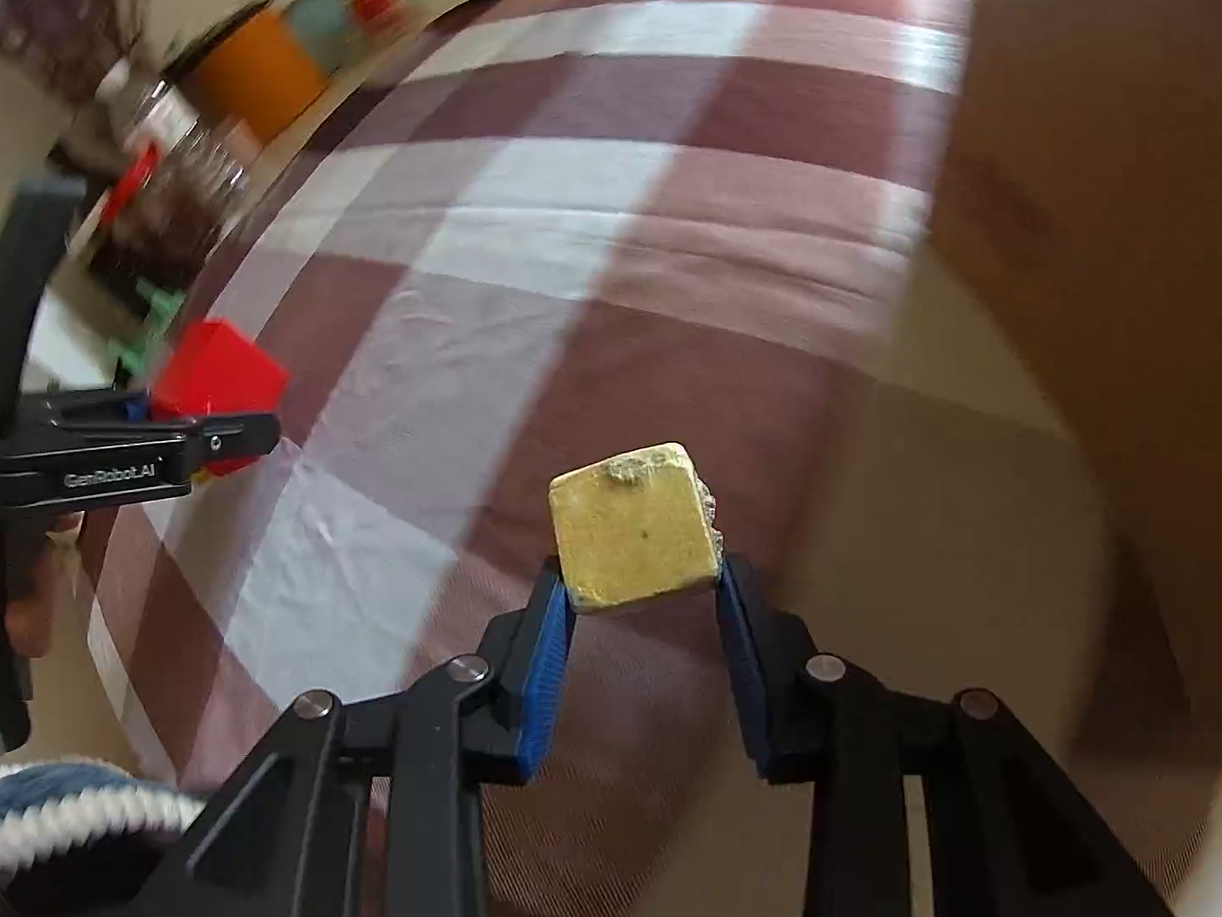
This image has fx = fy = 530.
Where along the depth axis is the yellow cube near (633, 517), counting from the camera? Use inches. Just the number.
4.2
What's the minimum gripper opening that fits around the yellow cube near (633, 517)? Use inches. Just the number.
1.3
